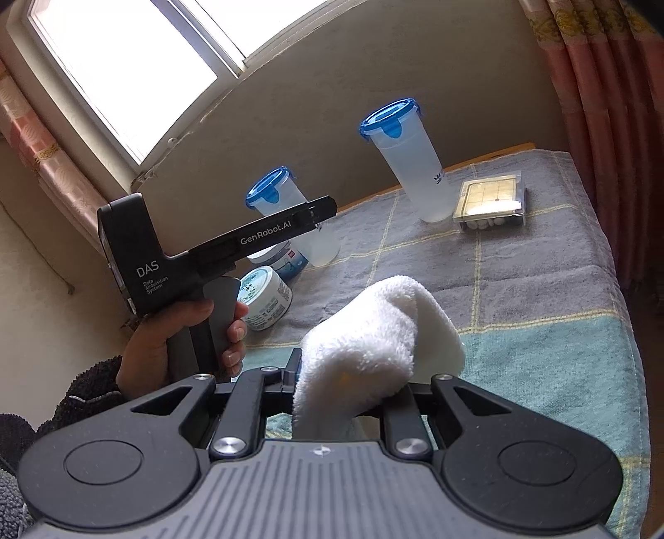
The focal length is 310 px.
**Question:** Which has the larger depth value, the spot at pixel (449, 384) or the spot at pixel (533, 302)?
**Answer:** the spot at pixel (533, 302)

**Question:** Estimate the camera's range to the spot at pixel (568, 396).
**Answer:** 16.4 centimeters

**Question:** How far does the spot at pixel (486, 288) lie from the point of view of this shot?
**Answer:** 28.5 centimeters

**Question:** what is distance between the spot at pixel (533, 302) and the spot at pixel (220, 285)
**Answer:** 27.5 centimeters

